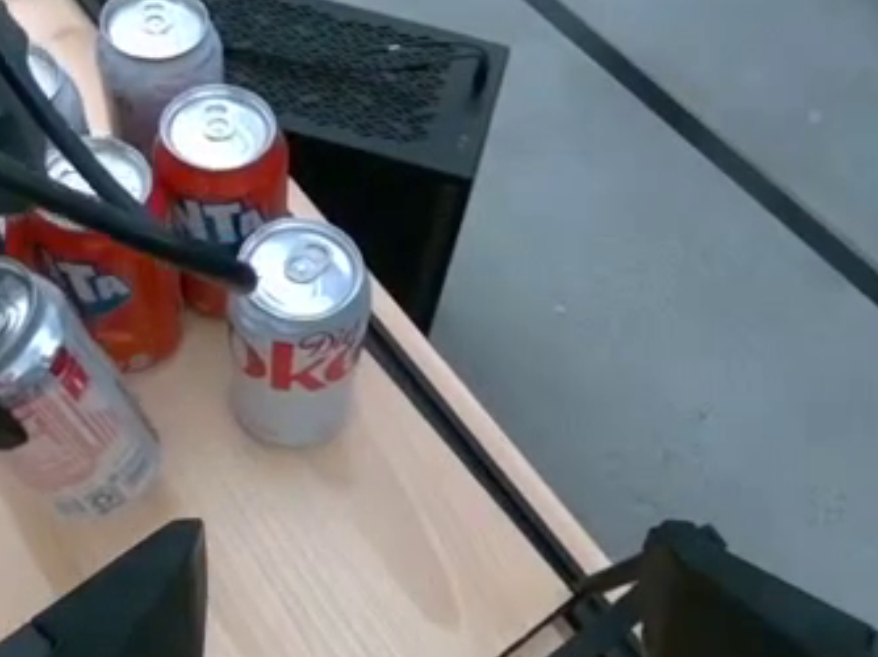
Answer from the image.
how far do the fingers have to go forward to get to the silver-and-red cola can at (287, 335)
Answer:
Approximately 10.5 in.
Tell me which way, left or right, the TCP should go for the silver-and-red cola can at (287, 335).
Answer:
Left.
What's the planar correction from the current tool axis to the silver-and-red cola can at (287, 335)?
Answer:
Left by 1.6 in; down by 1.7 in.
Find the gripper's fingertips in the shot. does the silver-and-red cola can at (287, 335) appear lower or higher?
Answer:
Higher.
